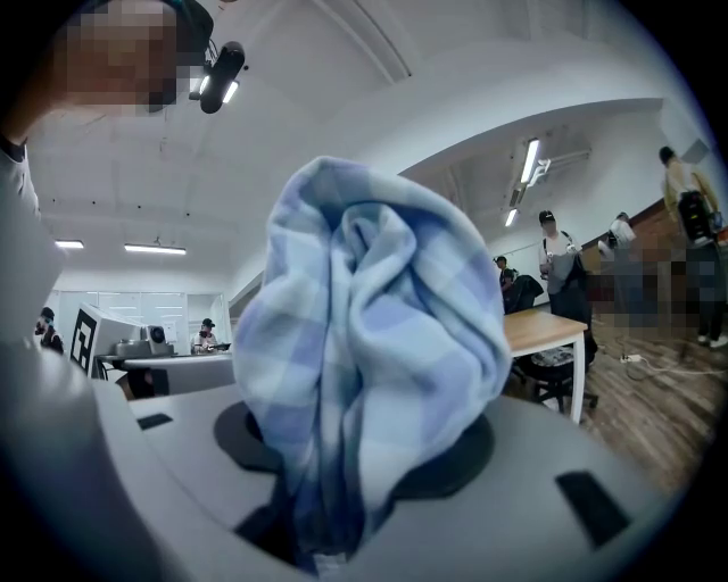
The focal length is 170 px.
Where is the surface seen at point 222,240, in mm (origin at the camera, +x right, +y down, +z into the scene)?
(-3064, -1149, 3265)

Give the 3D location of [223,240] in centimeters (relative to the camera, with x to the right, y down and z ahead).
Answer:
(-303.7, -114.9, 327.4)

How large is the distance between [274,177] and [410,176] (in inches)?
85.63

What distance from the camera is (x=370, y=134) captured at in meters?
1.31

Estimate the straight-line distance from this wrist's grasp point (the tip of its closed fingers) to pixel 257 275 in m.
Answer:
2.95

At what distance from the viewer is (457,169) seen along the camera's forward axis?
2.50 meters

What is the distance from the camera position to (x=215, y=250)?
322.8 centimetres

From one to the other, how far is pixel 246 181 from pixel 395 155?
2.44m

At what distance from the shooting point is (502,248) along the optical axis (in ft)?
14.74

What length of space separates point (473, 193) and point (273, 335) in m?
4.77

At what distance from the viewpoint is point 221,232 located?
306.7cm

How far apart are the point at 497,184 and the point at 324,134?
3.77 meters

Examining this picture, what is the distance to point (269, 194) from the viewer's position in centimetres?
235.0

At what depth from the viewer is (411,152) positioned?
107.2cm

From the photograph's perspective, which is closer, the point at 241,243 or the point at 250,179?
the point at 250,179

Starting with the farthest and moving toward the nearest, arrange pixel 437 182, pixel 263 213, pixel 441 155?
pixel 437 182 → pixel 263 213 → pixel 441 155

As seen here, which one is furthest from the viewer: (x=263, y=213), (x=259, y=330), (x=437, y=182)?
(x=437, y=182)

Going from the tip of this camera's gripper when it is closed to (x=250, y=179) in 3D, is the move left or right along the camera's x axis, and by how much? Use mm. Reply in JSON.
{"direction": "left", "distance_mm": 1680}

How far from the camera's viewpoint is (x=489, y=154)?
206.0 cm

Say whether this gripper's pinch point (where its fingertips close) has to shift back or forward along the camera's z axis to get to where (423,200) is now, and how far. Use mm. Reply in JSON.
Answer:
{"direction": "back", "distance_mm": 35}

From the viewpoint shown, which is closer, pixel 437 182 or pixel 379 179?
pixel 379 179

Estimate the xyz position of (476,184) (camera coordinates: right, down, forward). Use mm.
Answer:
(2563, -2278, 2912)

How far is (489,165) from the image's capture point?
2325mm

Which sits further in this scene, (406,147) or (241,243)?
(241,243)

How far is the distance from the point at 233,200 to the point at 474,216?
6.01 m

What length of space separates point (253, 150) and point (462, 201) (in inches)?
170.36

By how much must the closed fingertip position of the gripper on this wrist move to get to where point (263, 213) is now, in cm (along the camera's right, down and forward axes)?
(-151.6, -132.1, 236.7)
